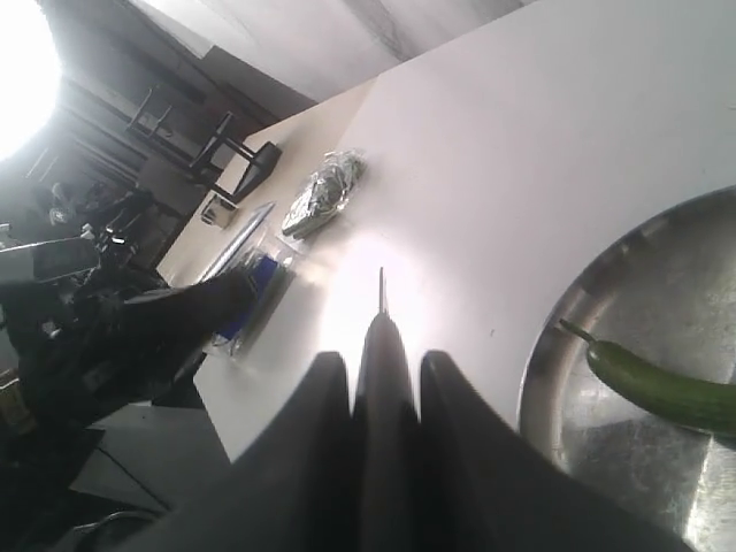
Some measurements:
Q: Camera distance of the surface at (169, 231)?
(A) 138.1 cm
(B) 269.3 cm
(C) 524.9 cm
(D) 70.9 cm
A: B
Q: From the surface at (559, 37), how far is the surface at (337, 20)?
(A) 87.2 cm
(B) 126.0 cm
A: B
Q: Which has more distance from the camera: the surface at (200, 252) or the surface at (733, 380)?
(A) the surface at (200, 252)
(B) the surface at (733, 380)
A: A
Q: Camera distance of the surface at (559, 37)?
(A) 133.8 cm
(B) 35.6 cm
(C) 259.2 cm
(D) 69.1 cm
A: D
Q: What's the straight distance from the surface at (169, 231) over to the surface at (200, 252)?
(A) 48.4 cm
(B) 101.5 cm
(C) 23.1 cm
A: B
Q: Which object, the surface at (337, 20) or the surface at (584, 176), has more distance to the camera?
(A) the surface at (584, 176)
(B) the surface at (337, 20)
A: B
